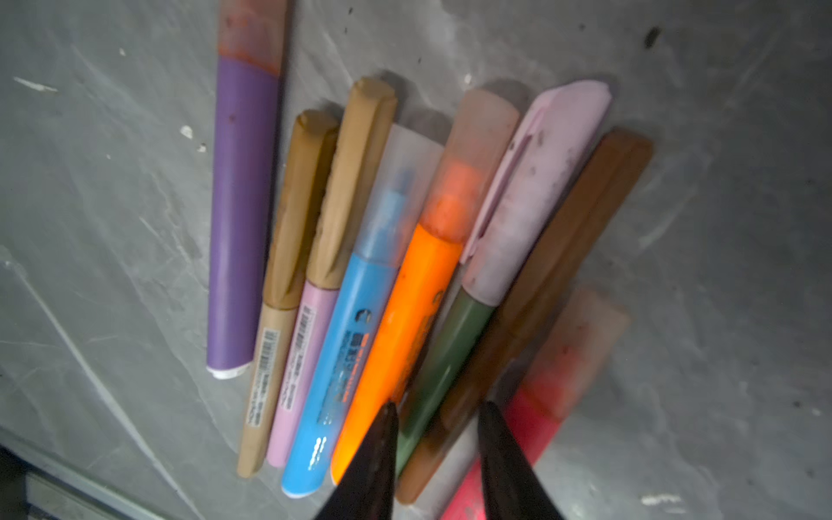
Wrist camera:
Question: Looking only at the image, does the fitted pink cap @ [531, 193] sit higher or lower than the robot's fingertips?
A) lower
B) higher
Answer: B)

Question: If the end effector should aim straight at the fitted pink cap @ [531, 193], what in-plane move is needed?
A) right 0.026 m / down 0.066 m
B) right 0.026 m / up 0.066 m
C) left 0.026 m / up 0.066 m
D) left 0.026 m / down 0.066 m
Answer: B)

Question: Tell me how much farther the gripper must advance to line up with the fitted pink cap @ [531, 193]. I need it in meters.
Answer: 0.012 m

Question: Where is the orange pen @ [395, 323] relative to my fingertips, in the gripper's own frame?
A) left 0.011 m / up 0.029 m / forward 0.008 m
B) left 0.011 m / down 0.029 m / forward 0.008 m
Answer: A)

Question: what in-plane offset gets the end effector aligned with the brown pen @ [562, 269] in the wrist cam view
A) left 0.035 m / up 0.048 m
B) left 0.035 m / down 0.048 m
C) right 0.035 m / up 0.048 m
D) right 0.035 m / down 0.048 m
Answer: C)

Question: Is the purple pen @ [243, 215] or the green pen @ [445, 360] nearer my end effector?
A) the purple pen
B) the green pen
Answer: B)

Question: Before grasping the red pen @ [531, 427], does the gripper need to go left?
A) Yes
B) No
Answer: B)

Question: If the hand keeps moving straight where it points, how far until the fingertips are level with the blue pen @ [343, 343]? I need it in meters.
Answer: 0.008 m

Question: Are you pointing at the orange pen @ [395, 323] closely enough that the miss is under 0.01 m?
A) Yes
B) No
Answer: B)

